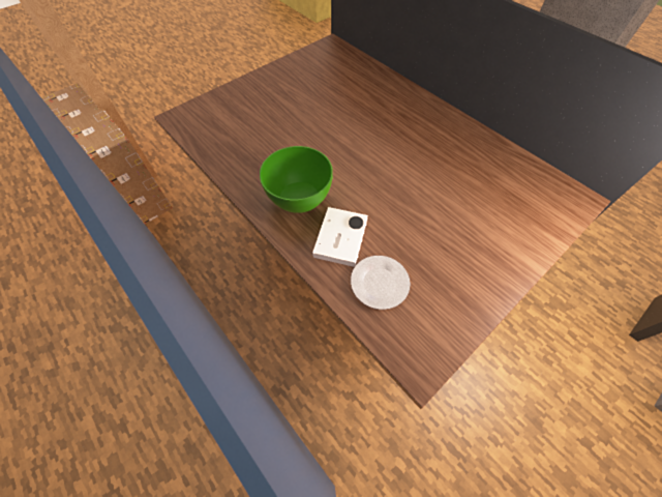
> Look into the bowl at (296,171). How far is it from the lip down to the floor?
132 mm
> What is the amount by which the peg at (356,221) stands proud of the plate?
9 mm
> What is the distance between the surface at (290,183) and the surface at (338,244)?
336 mm
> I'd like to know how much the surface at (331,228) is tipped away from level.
0 degrees
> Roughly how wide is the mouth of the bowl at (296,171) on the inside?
242 mm
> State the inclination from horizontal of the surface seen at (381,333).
0 degrees
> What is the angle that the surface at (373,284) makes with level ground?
0 degrees
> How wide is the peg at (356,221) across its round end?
52 mm
